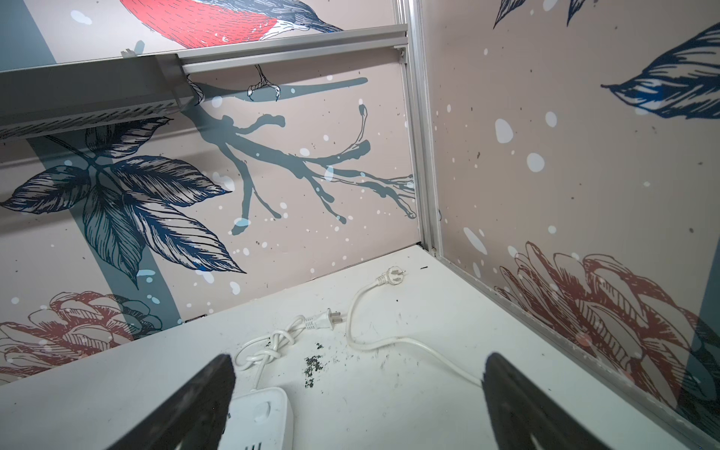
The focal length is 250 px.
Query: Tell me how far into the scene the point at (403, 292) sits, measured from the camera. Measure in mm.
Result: It's 448 mm away.
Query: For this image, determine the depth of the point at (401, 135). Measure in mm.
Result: Approximately 563 mm.
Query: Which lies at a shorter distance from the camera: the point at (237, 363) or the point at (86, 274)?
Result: The closer one is the point at (237, 363).
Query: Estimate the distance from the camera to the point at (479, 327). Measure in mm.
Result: Its depth is about 348 mm.
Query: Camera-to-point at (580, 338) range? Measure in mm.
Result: Maybe 336 mm.
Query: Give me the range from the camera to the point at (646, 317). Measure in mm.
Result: The camera is 257 mm from the point at (646, 317).
